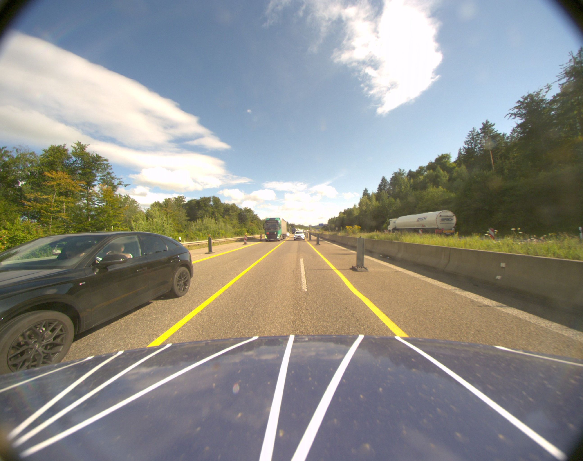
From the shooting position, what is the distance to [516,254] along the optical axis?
5069mm

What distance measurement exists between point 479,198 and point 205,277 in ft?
125

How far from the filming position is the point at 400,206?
188ft

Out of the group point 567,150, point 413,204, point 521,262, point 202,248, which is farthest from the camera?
point 567,150

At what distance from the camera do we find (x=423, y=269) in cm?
806

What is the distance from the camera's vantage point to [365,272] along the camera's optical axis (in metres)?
7.43

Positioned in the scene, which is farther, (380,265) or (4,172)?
(4,172)

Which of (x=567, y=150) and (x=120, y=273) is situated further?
(x=567, y=150)

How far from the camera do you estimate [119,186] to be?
62.2m

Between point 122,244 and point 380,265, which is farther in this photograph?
point 380,265

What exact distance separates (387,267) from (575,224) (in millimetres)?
26477

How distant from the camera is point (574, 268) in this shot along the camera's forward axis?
415cm

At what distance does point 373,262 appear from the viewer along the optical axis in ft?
32.4

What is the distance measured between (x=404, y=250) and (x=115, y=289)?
10503 mm

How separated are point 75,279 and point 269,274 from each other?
224 inches

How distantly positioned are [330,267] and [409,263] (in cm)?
348

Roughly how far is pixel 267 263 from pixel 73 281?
26.6 feet

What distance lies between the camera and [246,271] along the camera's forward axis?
864cm

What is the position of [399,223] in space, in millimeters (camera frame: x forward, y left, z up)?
(33888, -17745, 1517)

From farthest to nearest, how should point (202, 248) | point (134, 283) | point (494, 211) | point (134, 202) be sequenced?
point (134, 202), point (494, 211), point (202, 248), point (134, 283)

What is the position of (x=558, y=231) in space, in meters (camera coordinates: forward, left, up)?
(20.92, -27.15, 0.10)

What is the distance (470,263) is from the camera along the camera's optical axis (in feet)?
19.7

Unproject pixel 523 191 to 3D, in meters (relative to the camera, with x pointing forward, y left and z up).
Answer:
(25.50, -28.78, 5.16)
